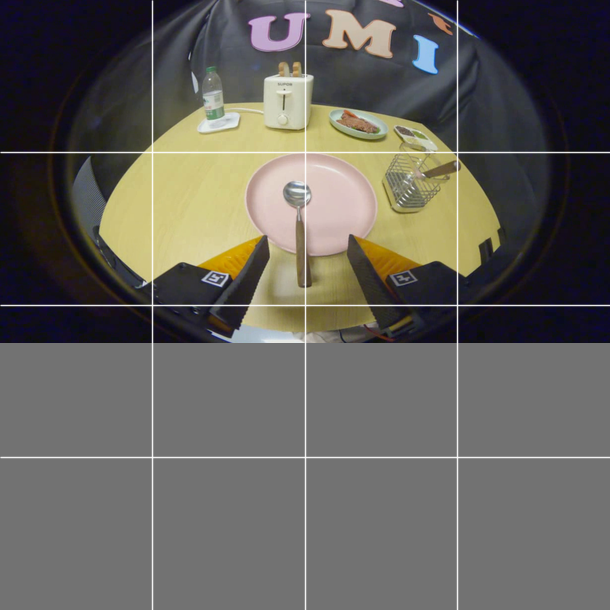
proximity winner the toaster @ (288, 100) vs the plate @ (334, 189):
plate
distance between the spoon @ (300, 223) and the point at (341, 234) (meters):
0.065
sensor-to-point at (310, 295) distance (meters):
0.141
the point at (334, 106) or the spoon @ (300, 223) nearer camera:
spoon @ (300, 223)
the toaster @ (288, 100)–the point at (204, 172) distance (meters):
0.276
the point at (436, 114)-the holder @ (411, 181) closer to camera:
holder @ (411, 181)
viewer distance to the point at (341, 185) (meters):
0.287
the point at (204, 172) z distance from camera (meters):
0.298
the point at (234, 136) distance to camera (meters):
0.408
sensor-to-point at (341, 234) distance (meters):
0.212
